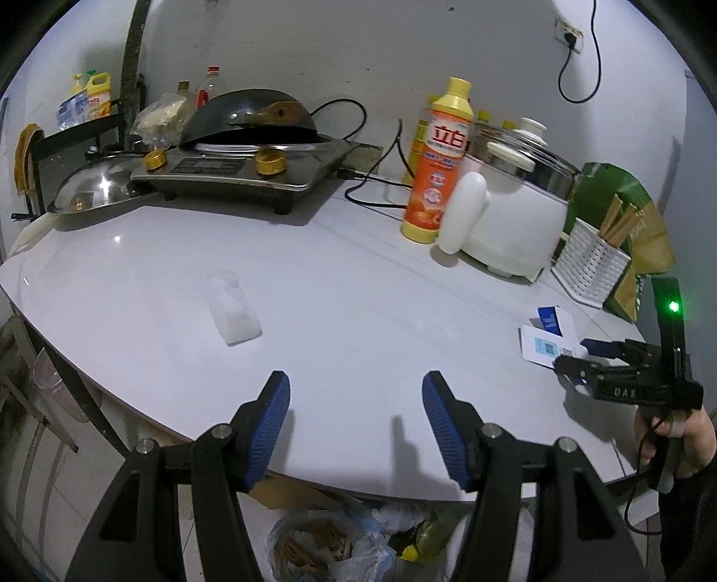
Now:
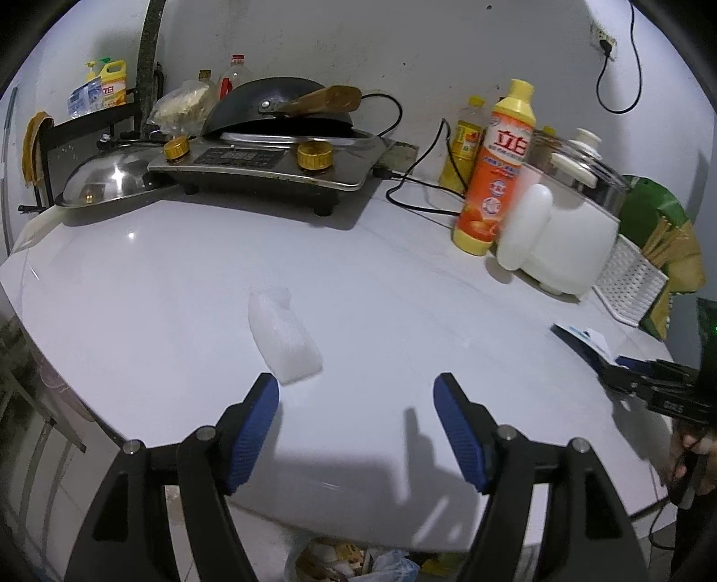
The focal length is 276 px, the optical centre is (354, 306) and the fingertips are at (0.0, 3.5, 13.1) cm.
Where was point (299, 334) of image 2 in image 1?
[240, 304]
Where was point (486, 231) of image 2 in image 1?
[430, 220]
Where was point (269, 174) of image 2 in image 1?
[232, 180]
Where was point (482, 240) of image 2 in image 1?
[427, 228]
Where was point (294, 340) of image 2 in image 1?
[235, 308]
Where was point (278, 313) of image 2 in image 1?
[225, 289]
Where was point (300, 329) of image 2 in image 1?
[242, 302]
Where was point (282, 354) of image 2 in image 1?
[226, 321]
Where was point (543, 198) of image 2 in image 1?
[477, 185]
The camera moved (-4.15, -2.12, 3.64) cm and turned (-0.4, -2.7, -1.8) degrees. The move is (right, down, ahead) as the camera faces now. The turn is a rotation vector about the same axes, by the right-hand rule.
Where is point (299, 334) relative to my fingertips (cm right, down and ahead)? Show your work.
Match in image 1: (240, 304)
Lens distortion: too large to triangulate
Depth by eye ~ 15.8 cm
Right of the camera = (x - centre x) * depth / focal length = (299 - 354) * 15.8 / 276 = -3.1 cm
Down from the camera = (y - centre y) * depth / focal length = (334 - 306) * 15.8 / 276 = 1.6 cm
Offset = (right, down, depth) - fingertips = (-3.1, 1.6, 15.8) - (0.0, 3.5, 13.1) = (-3.1, -1.9, 2.7) cm
Between the fingers? no
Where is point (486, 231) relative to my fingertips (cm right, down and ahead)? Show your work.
Match in image 1: (430, 220)
Lens distortion: too large to triangulate
Depth by eye ~ 30.3 cm
Right of the camera ~ 16.3 cm
Down from the camera ~ -9.2 cm
Offset = (right, down, depth) - fingertips = (16.3, -9.2, 30.3) - (0.0, 3.5, 13.1) = (16.3, -12.7, 17.2) cm
Between the fingers? no
